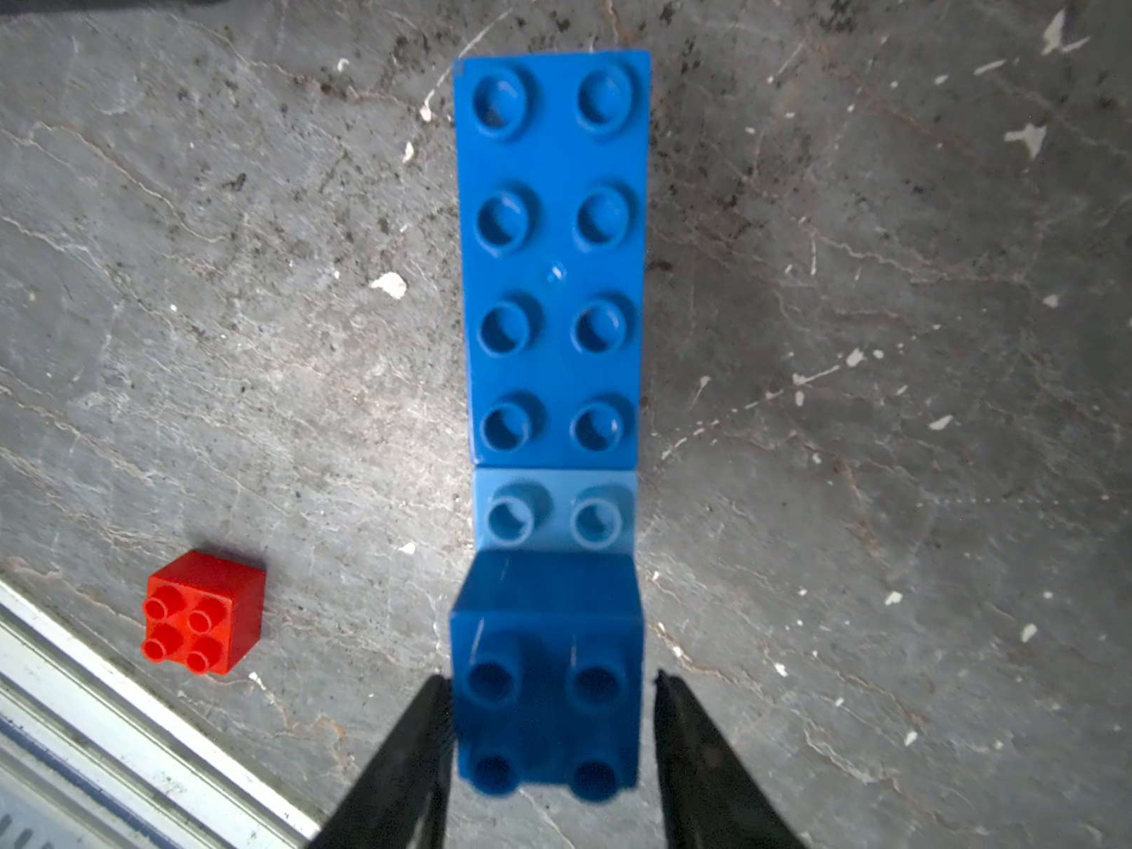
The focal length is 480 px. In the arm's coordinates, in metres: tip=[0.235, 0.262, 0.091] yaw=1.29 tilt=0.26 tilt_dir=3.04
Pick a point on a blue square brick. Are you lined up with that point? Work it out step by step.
Blue square brick: at (545, 705)
Spot straight below the gripper: (564, 697)
Offset right in the image ≈ -0.002 m
Offset up in the image ≈ 0.009 m
Image right, in the arm's axes = (cos(yaw), sin(yaw)) = (cos(1.29), sin(1.29)) = (0.277, 0.961)
Image up, in the arm's axes = (-sin(yaw), cos(yaw)) = (-0.961, 0.277)
Move = offset right × image right + offset up × image up = -0.002 × (0.277, 0.961) + 0.009 × (-0.961, 0.277) = (-0.009, 0.001) m
New position = tip + move = (0.235, 0.262) + (-0.009, 0.001) = (0.226, 0.263) m
Length of the move = √((-0.009)² + 0.001²) = 0.009 m
Lined up (within 0.02 m)? 0.009 < 0.02, so yes
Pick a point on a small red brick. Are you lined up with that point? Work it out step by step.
Small red brick: at (205, 613)
Spot straight below the gripper: (564, 697)
Offset right in the image ≈ -0.129 m
Offset up in the image ≈ -0.026 m (as if seen from straight overhead; perspective puts the point's pixel above the landing spot)
Image right, in the arm's axes = (cos(yaw), sin(yaw)) = (cos(1.29), sin(1.29)) = (0.277, 0.961)
Image up, in the arm's axes = (-sin(yaw), cos(yaw)) = (-0.961, 0.277)
Move = offset right × image right + offset up × image up = -0.129 × (0.277, 0.961) + (-0.026) × (-0.961, 0.277) = (-0.011, -0.131) m
New position = tip + move = (0.235, 0.262) + (-0.011, -0.131) = (0.224, 0.131) m
Length of the move = √((-0.011)² + (-0.131)²) = 0.131 m
Lined up (within 0.02 m)? 0.131 ≥ 0.02, so no
